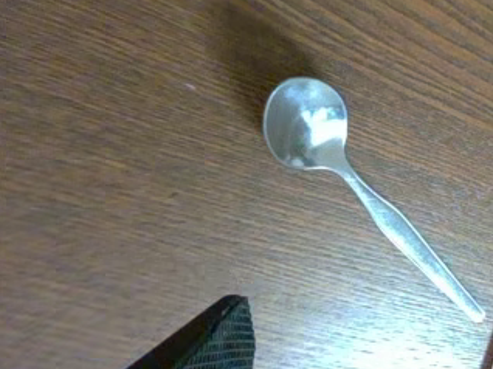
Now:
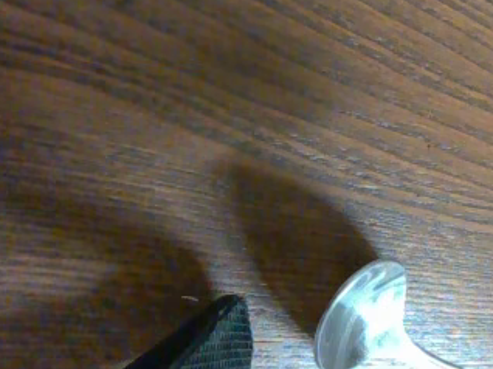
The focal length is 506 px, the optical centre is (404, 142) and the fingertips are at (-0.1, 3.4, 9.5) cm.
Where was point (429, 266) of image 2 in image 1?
[371, 114]
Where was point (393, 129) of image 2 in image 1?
[349, 3]
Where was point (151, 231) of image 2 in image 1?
[169, 35]
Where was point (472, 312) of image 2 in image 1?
[405, 162]
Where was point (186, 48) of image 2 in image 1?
out of view
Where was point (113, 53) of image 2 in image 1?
out of view
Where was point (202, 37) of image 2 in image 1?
out of view
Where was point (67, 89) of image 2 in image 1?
out of view
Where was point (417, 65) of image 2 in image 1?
out of view
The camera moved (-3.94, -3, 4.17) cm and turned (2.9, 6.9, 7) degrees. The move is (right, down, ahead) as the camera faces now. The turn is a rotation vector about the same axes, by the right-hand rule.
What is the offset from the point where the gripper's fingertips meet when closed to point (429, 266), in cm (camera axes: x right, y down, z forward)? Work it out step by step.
Same point in image 1: (371, 114)
Lens distortion: small
Without the rotation = (371, 114) rotated by (-2.9, -6.9, -7) degrees = (308, 147)
Disparity in x = 308 - 429 = -121 px
Pixels from centre = 308 - 404 = -96 px
Depth = (focal length × move right - pixels from centre × move ahead) / disparity = (506 × (-3.94) - (-96) × 4.17) / (-121) = (-1993.64 - (-400.32)) / (-121) = -1593.32 / (-121) = 13.2 cm
Right of the camera = (x - centre x) × depth / focal length = (429 - 404) × 13.2 / 506 = 0.7 cm
Down from the camera = (y - centre y) × depth / focal length = (266 - 142) × 13.2 / 506 = 3.2 cm
Offset = (right, down, depth) - fingertips = (0.7, 3.2, 13.2) - (-0.1, 3.4, 9.5) = (0.8, -0.2, 3.7) cm
Is that point where the fingertips would close? no
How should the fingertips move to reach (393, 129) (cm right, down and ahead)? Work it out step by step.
Same point in image 1: (349, 3)
Lens distortion: small
Without the rotation = (349, 3) rotated by (-2.9, -6.9, -7) degrees = (272, 39)
Disparity in x = 272 - 393 = -121 px
Pixels from centre = 272 - 404 = -132 px
Depth = (focal length × move right - pixels from centre × move ahead) / disparity = (506 × (-3.94) - (-132) × 4.17) / (-121) = (-1993.64 - (-550.44)) / (-121) = -1443.2 / (-121) = 11.9 cm
Right of the camera = (x - centre x) × depth / focal length = (393 - 404) × 11.9 / 506 = -0.3 cm
Down from the camera = (y - centre y) × depth / focal length = (129 - 142) × 11.9 / 506 = -0.3 cm
Offset = (right, down, depth) - fingertips = (-0.3, -0.3, 11.9) - (-0.1, 3.4, 9.5) = (-0.2, -3.7, 2.4) cm
Is that point where the fingertips would close? no
